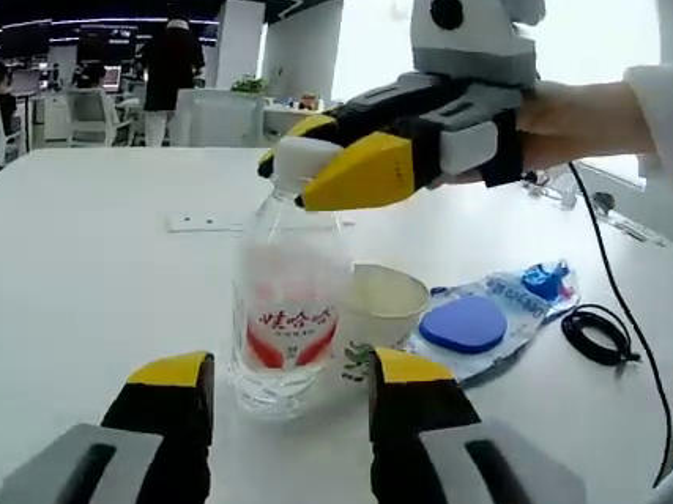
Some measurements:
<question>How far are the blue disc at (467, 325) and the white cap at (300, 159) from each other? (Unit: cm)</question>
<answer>It comes to 25.7 centimetres.</answer>
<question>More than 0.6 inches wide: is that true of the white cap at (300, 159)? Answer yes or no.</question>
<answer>Yes</answer>
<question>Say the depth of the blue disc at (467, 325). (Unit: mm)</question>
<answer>Approximately 276 millimetres.</answer>
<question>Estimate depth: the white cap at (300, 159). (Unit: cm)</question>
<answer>Close to 13.4 centimetres.</answer>
